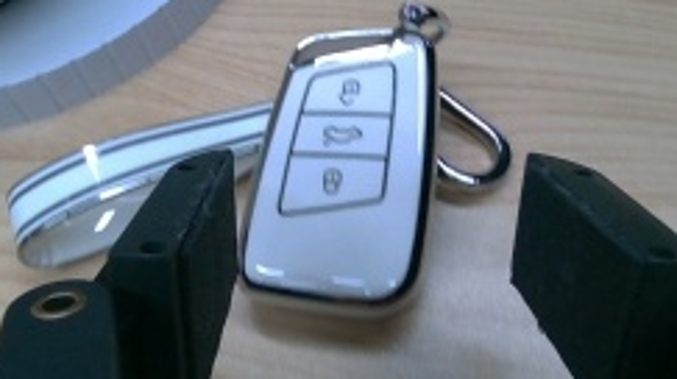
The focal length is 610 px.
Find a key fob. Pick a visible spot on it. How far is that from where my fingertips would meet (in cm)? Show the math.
Where the fingertips would meet: at (375, 213), depth ≈ 11.2 cm
Key fob: at (335, 224), depth ≈ 12.8 cm
Forward = object depth − fingertip depth = 12.8 − 11.2 = 1.6 cm
Right of the fingertips ≈ -0.7 cm
Down from the fingertips ≈ 0.3 cm
Straight-line distance = √(forward² + right² + down²) = √(1.6² + (-0.7)² + 0.3²) = 1.8 cm
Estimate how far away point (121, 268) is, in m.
0.070
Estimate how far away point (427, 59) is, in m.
0.140
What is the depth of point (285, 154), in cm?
13.5
